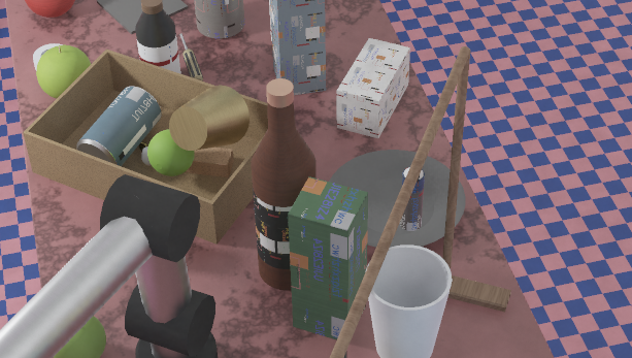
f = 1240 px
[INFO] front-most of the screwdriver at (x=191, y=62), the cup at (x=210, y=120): cup
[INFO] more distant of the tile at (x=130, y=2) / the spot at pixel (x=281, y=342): tile at (x=130, y=2)
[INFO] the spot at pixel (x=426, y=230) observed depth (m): 1.62
